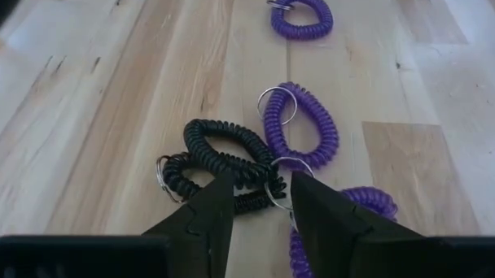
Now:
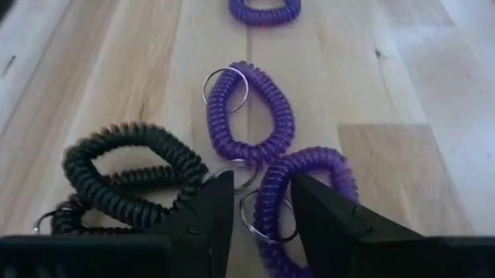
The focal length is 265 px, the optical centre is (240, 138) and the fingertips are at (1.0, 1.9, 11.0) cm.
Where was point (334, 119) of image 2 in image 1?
[359, 117]
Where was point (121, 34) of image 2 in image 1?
[182, 43]
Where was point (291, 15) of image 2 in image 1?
[324, 31]
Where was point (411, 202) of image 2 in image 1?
[421, 185]
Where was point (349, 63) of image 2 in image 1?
[373, 73]
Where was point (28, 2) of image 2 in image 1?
[105, 14]
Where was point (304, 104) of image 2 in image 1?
[336, 106]
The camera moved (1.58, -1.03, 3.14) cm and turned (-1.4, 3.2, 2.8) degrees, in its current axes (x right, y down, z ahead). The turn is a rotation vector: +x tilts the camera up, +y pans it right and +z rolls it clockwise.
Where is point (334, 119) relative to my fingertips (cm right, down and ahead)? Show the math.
In image 1: (359, 117)
Lens distortion: small
With the camera's turn undone = (359, 117) rotated by (1.4, -3.2, -2.8) degrees = (341, 106)
Parallax in y = 106 - 119 = -13 px
Pixels from centre = 106 - 138 = -32 px
Depth = (focal length * move down - pixels from centre * move ahead) / parallax = (265 * (-1.03) - (-32) * 3.14) / (-13) = (-272.95 - (-100.48)) / (-13) = -172.47 / (-13) = 13.3 cm
Right of the camera = (x - centre x) * depth / focal length = (334 - 240) * 13.3 / 265 = 4.7 cm
Down from the camera = (y - centre y) * depth / focal length = (119 - 138) * 13.3 / 265 = -1.0 cm
Offset = (right, down, depth) - fingertips = (4.7, -1.0, 13.3) - (1.0, 1.9, 11.0) = (3.7, -2.9, 2.3) cm
Between the fingers? no
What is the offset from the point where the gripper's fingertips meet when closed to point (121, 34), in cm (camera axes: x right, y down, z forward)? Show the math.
In image 1: (182, 43)
Lens distortion: small
With the camera's turn undone = (182, 43) rotated by (1.4, -3.2, -2.8) degrees = (161, 38)
Parallax in x = 161 - 121 = 40 px
Pixels from centre = 161 - 240 = -79 px
Depth = (focal length * move right - pixels from centre * move ahead) / parallax = (265 * 1.58 - (-79) * 3.14) / 40 = (418.7 - (-248.06)) / 40 = 666.76 / 40 = 16.7 cm
Right of the camera = (x - centre x) * depth / focal length = (121 - 240) * 16.7 / 265 = -7.5 cm
Down from the camera = (y - centre y) * depth / focal length = (34 - 138) * 16.7 / 265 = -6.6 cm
Offset = (right, down, depth) - fingertips = (-7.5, -6.6, 16.7) - (1.0, 1.9, 11.0) = (-8.5, -8.5, 5.7) cm
Between the fingers? no
